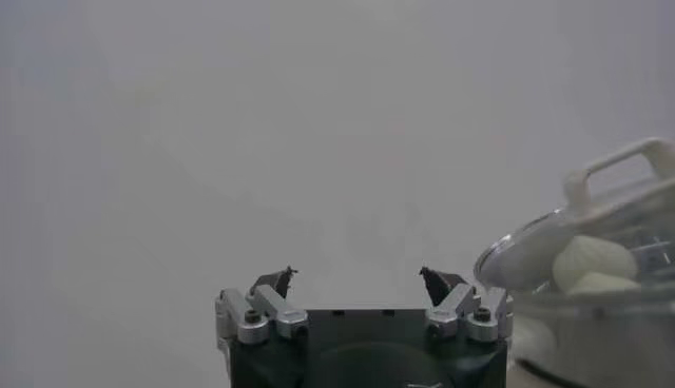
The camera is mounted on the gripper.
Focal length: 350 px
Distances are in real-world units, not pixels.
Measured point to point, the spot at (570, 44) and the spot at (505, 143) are 24.1 centimeters apart.
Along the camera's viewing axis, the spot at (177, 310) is 52.6 centimeters out.
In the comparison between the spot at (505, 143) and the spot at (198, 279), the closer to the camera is the spot at (198, 279).
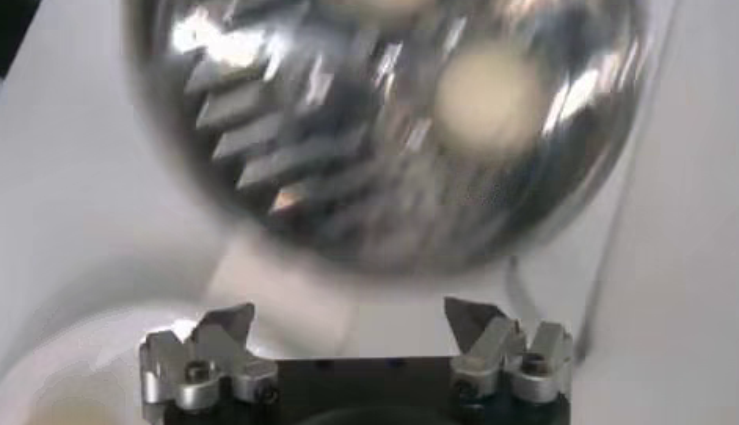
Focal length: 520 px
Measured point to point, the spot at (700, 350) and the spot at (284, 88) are 42.5 centimeters apart.
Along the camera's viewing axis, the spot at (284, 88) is 33.7 centimeters out.
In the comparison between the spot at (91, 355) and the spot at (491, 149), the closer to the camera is the spot at (491, 149).
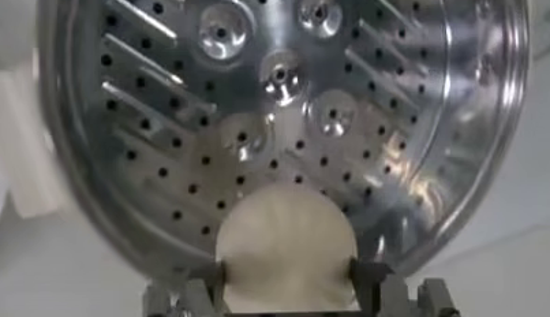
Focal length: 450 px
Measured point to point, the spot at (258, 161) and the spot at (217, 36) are 9.2 centimeters apart.
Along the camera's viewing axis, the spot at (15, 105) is 23.7 centimeters out.
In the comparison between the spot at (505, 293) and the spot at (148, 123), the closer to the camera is the spot at (148, 123).
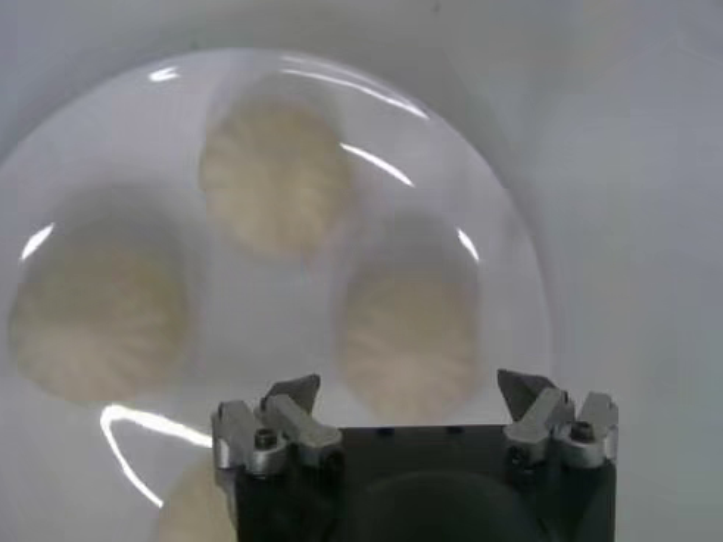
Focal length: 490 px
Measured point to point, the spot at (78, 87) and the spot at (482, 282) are 25.7 centimeters apart.
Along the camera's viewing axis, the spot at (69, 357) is 26.3 centimeters out.
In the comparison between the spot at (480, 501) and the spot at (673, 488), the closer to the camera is the spot at (480, 501).
